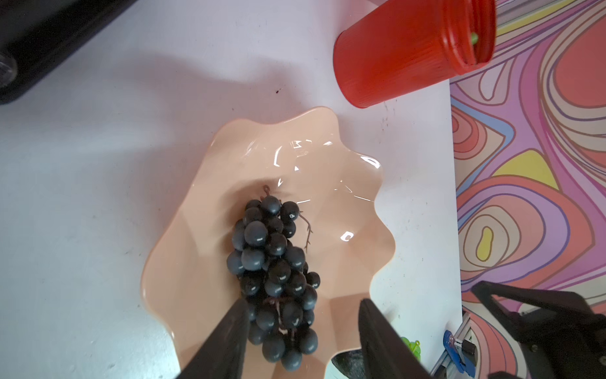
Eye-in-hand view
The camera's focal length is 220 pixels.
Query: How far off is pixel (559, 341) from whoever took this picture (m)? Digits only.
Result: 0.201
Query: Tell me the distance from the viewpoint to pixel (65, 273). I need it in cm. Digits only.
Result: 14.8
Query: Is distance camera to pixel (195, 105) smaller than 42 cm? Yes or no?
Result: yes
